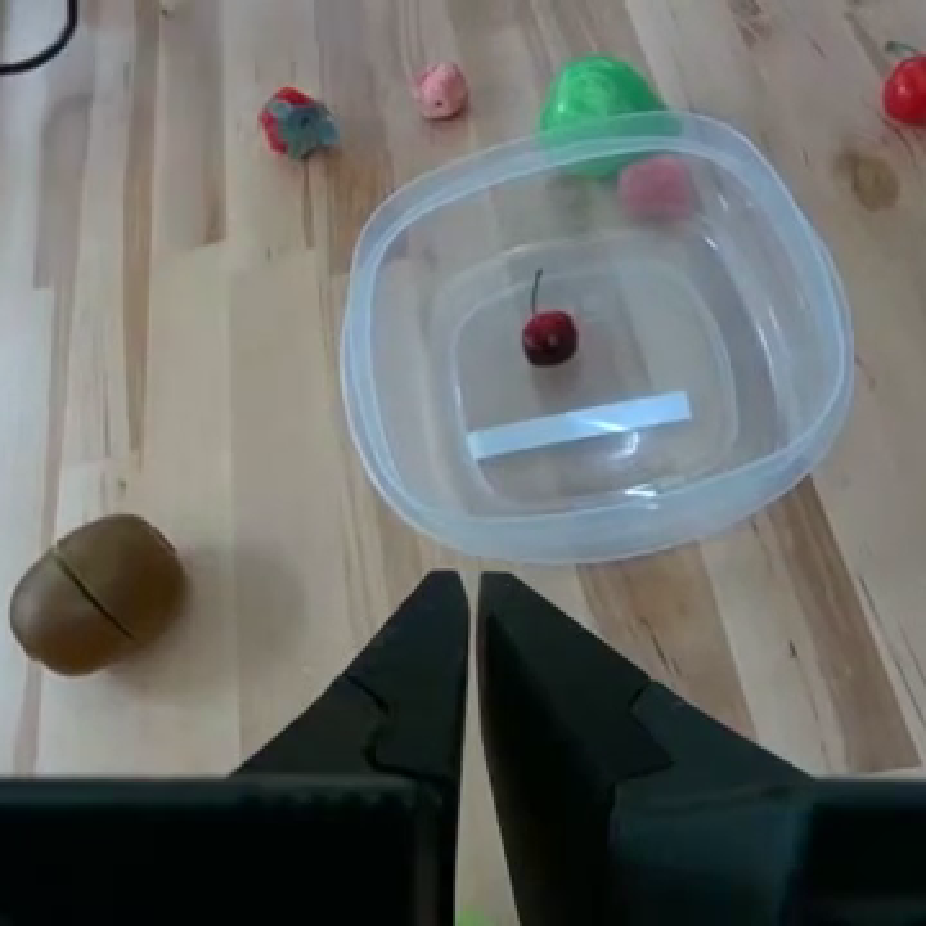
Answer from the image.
Operator: How wide does the kiwi measure in millimetres?
Robot: 63mm
Operator: Give me the depth of the cherry at pixel (546, 333). (in millimetres)
Robot: 337mm
